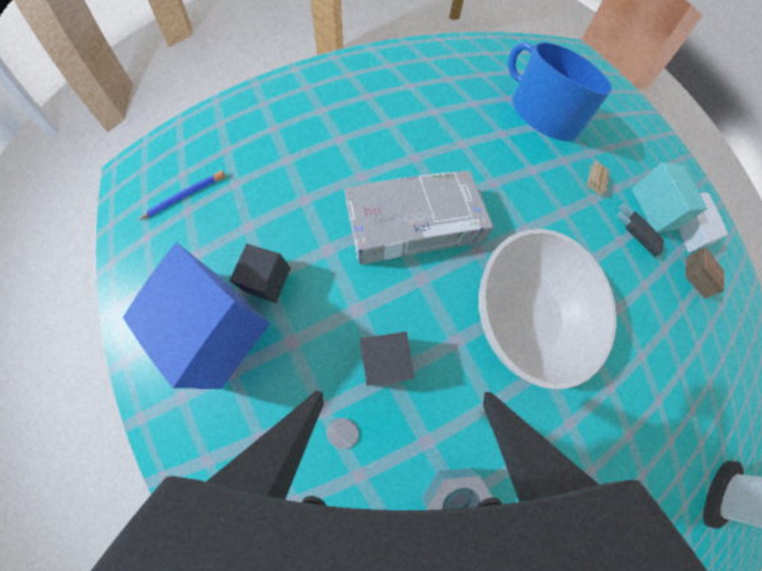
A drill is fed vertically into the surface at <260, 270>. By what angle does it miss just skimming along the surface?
90°
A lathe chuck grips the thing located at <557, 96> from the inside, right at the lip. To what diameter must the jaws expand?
87 mm
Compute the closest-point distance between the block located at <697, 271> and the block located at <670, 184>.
36 mm
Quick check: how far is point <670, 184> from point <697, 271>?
101 mm
